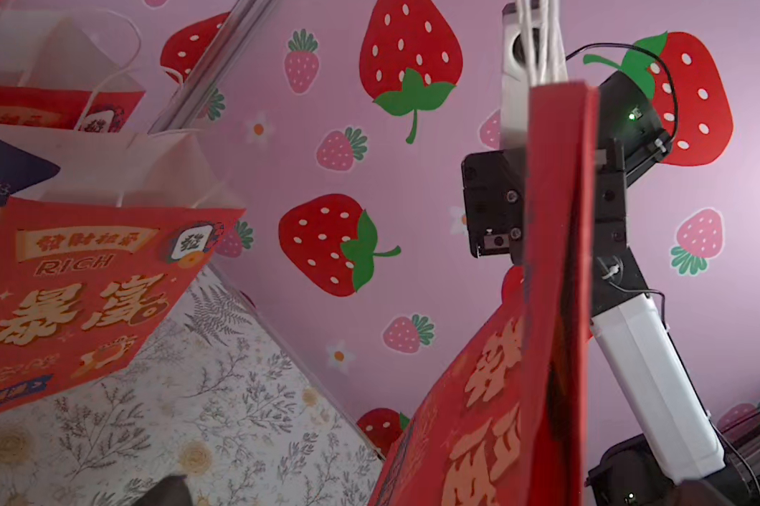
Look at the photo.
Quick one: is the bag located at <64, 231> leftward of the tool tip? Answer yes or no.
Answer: Yes.
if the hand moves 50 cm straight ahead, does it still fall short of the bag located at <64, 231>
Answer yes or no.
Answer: No.
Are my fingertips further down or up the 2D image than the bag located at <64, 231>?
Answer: Down.
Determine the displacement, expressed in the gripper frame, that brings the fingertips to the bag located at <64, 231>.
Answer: Left: 28.7 cm; down: 8.1 cm; forward: 25.8 cm.
